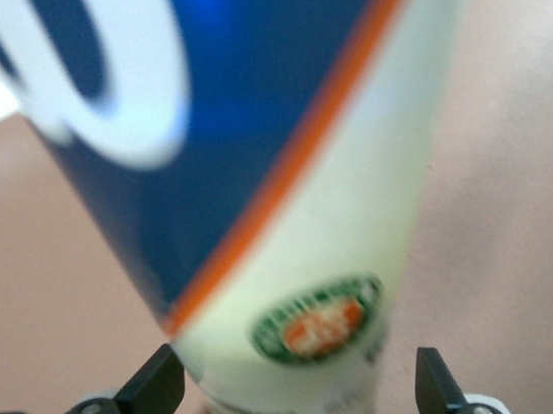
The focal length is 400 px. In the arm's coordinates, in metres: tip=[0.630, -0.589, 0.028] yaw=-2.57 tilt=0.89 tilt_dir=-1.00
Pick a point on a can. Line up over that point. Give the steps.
Can: pixel (271, 199)
Where the gripper would land: (304, 395)
Offset right in the picture ~ 0.005 m (measured in the arm's xy plane; from this camera angle, the point appears left of the landing spot)
Offset up in the picture ~ -0.028 m (measured in the arm's xy plane; from this camera angle, the point appears above the landing spot)
Picture right, in the arm's axes = (cos(yaw), sin(yaw)) = (cos(-2.57), sin(-2.57)) = (-0.841, -0.541)
Picture up, in the arm's axes = (-sin(yaw), cos(yaw)) = (0.541, -0.841)
Move = offset right * picture right + offset up * picture up = 0.005 * (-0.841, -0.541) + (-0.028) * (0.541, -0.841) = (-0.019, 0.021) m
Goal = tip + move = (0.630, -0.589) + (-0.019, 0.021) = (0.611, -0.568) m
Distance to move = sqrt((-0.019)**2 + 0.021**2) = 0.028 m
Lined up before the move (within 0.02 m)? 0.028 >= 0.02, so no
